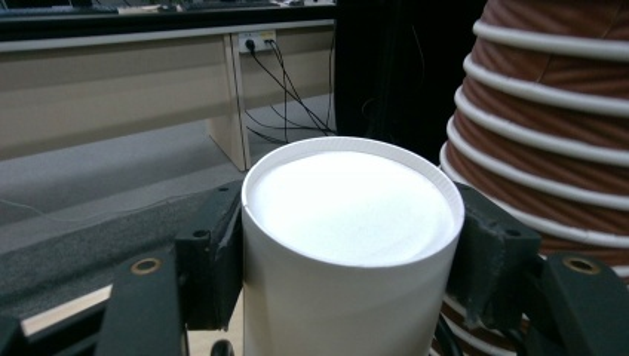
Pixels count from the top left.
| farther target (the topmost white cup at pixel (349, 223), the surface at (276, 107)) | surface at (276, 107) |
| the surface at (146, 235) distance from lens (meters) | 1.296 |
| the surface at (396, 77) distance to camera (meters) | 1.212 |
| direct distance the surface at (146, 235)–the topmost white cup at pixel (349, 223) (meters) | 1.415 |
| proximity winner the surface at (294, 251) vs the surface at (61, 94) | surface at (294, 251) |
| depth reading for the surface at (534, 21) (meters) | 0.094 |
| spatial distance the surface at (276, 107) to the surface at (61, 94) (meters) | 0.976 |
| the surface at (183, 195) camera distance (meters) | 1.516 |
